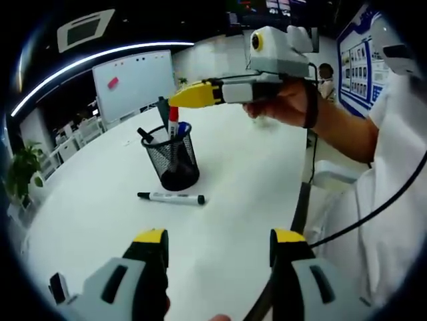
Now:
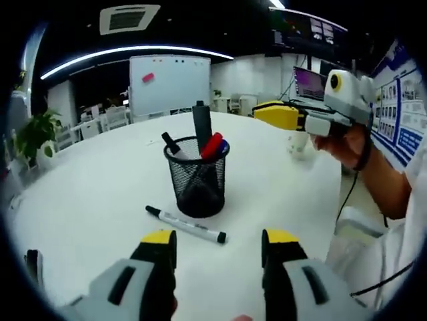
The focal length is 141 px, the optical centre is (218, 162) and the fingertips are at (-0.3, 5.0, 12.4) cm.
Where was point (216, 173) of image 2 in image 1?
[186, 150]
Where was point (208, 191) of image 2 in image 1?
[183, 166]
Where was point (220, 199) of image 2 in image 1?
[194, 171]
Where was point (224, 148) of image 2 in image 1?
[186, 127]
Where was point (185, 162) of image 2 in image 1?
[159, 146]
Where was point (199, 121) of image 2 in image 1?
[163, 113]
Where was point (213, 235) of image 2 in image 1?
[193, 199]
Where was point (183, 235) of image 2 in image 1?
[170, 206]
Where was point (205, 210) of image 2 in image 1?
[184, 182]
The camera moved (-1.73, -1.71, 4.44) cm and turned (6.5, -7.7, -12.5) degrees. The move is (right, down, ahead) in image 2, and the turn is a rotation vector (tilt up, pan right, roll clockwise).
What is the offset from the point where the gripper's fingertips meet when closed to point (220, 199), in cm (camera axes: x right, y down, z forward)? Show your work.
In image 1: (194, 171)
Lens distortion: too large to triangulate
Estimated depth ~ 20.3 cm
Right of the camera = (x - centre x) * depth / focal length = (220 - 218) * 20.3 / 141 = 0.3 cm
Down from the camera = (y - centre y) * depth / focal length = (199 - 162) * 20.3 / 141 = 5.3 cm
Offset = (right, down, depth) - fingertips = (0.3, 5.3, 20.3) - (-0.3, 5.0, 12.4) = (0.6, 0.3, 7.9) cm
Between the fingers? no
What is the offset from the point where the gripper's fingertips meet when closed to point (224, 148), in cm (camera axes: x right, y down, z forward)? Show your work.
In image 1: (186, 127)
Lens distortion: too large to triangulate
Estimated depth ~ 16.1 cm
Right of the camera = (x - centre x) * depth / focal length = (224 - 218) * 16.1 / 141 = 0.7 cm
Down from the camera = (y - centre y) * depth / focal length = (148 - 162) * 16.1 / 141 = -1.6 cm
Offset = (right, down, depth) - fingertips = (0.7, -1.6, 16.1) - (-0.3, 5.0, 12.4) = (1.0, -6.6, 3.7) cm
Between the fingers? no
